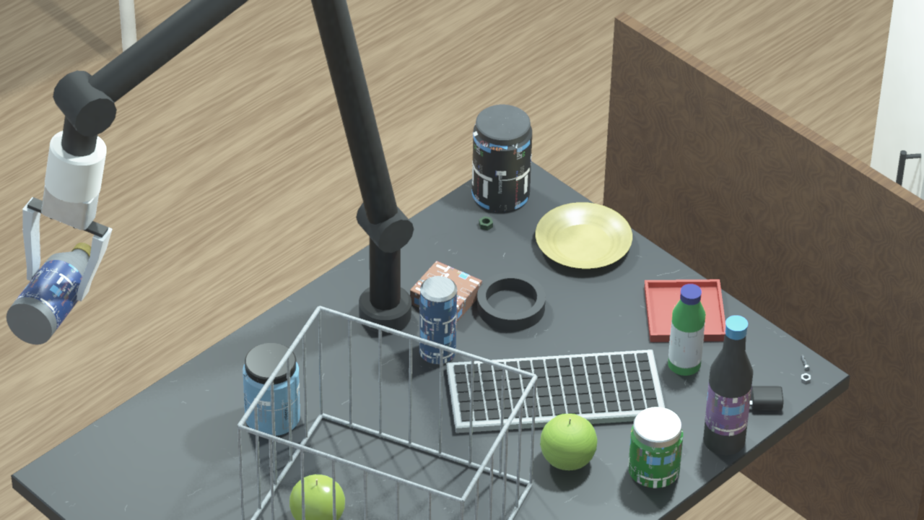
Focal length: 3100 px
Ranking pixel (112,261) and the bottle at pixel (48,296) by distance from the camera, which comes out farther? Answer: Pixel (112,261)
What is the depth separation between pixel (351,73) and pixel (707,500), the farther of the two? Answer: 3.3 ft
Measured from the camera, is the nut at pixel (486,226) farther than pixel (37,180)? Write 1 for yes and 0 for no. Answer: 0
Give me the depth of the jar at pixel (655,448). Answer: 14.0 ft
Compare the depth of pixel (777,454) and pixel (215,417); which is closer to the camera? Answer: Pixel (215,417)
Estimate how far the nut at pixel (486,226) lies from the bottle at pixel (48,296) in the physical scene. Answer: 2.8 ft
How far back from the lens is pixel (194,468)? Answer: 14.2 ft
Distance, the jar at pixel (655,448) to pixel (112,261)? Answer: 5.3 ft
